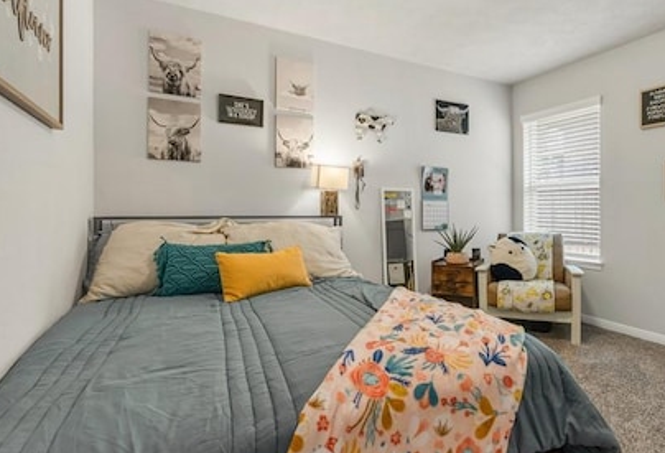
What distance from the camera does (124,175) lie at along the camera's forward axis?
9.45 feet

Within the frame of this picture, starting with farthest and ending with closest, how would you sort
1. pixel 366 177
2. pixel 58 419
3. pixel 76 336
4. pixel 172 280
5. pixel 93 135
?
1. pixel 366 177
2. pixel 93 135
3. pixel 172 280
4. pixel 76 336
5. pixel 58 419

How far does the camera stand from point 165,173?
116 inches

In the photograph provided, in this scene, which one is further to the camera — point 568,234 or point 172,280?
point 568,234

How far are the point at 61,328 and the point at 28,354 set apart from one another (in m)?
0.28

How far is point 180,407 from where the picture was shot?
1.03 m

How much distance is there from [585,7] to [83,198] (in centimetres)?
347

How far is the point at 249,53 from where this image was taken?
307 cm

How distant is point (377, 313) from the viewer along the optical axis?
162cm

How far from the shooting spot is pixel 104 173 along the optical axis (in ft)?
9.36

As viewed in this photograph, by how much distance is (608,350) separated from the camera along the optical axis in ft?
8.83

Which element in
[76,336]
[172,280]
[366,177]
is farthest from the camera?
[366,177]

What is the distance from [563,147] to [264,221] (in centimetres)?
294

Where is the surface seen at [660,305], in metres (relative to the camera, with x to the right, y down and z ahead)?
(2.62, 0.64, 2.71)

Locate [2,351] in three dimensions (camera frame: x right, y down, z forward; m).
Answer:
(-0.93, 0.35, 1.38)

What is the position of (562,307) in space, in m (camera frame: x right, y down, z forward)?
(1.86, 0.65, 2.89)

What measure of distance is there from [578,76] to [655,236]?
163 centimetres

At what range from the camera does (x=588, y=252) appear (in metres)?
3.31

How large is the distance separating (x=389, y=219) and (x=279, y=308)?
191cm

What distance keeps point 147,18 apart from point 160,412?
274cm

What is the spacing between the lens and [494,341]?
123 centimetres

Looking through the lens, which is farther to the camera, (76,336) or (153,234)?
(153,234)

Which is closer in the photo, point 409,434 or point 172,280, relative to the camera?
point 409,434
